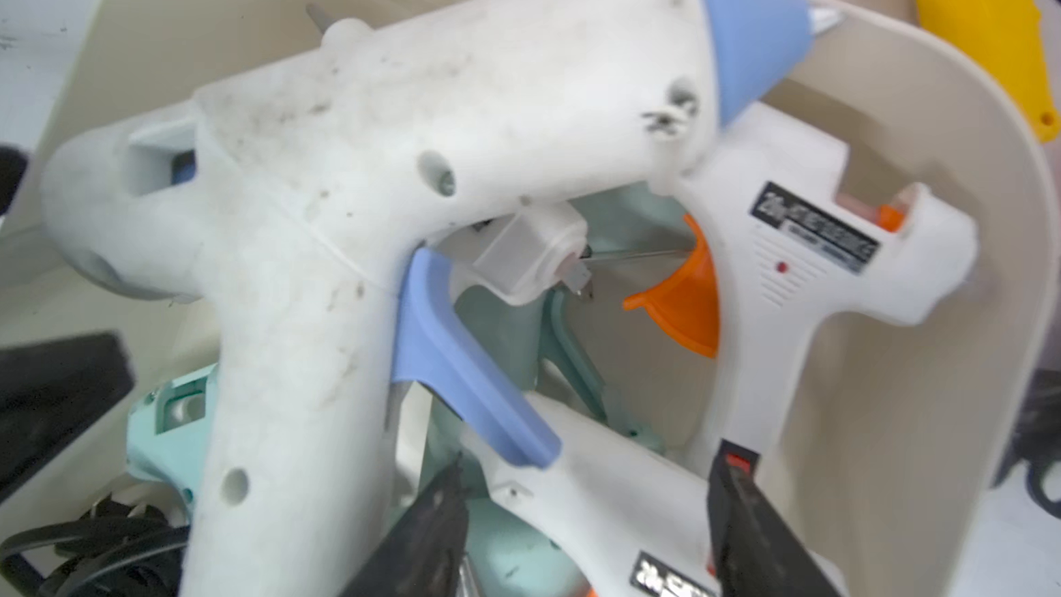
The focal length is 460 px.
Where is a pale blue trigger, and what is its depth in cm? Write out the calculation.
Pixel: (442, 357)
Edge pixels: (402, 289), (507, 461)
Apparent size = √((507 − 402)² + (461 − 289)²) = 202 px
True size ≈ 4.3 cm
Depth = focal length × true size ÷ apparent size = 460 × 4.3 ÷ 202 = 9.8 cm
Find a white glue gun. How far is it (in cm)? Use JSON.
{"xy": [264, 198], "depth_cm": 9.3}
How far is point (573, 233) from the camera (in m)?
0.123
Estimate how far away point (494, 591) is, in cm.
12.7
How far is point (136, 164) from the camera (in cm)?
10.3
